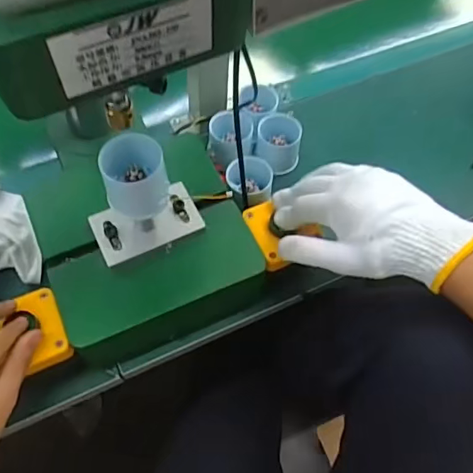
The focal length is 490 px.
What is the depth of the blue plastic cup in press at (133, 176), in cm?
41.1
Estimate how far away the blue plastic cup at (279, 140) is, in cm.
59.1
